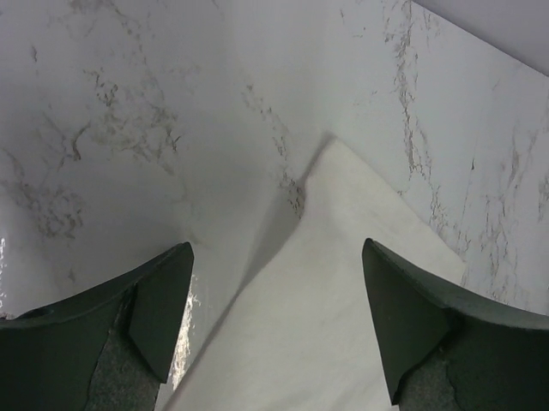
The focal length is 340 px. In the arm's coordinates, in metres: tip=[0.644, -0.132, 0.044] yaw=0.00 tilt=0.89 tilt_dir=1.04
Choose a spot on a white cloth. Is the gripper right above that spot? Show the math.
White cloth: pixel (294, 346)
Where the gripper would land: (251, 237)
Offset right in the image ≈ 0.029 m
Offset up in the image ≈ -0.070 m
Image right, in the arm's axes = (cos(yaw), sin(yaw)) = (cos(0.00), sin(0.00)) = (1.000, 0.000)
Image up, in the arm's axes = (-sin(yaw), cos(yaw)) = (0.000, 1.000)
Move = offset right · image right + offset up · image up = 0.029 · (1.000, 0.000) + (-0.070) · (0.000, 1.000) = (0.029, -0.070) m
Goal = tip + move = (0.644, -0.132) + (0.029, -0.070) = (0.673, -0.202) m
Distance to move = √(0.029² + (-0.070)²) = 0.076 m
Lined up (within 0.02 m)? 0.076 ≥ 0.02, so no
